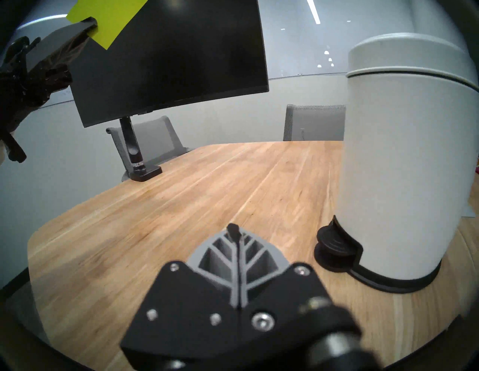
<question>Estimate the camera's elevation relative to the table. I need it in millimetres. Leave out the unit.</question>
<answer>212</answer>
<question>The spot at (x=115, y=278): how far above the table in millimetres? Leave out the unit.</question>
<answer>0</answer>
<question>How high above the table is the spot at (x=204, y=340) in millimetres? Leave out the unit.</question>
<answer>155</answer>
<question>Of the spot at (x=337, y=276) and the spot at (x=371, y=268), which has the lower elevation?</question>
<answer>spot at (x=337, y=276)</answer>
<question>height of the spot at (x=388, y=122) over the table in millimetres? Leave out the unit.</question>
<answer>187</answer>
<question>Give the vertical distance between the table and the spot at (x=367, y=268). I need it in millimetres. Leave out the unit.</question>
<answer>21</answer>
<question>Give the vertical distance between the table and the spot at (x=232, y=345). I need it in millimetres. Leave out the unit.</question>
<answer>155</answer>
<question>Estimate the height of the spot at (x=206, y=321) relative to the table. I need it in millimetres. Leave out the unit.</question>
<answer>154</answer>
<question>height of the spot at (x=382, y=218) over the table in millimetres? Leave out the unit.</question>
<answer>92</answer>
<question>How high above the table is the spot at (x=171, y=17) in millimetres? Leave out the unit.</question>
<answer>436</answer>
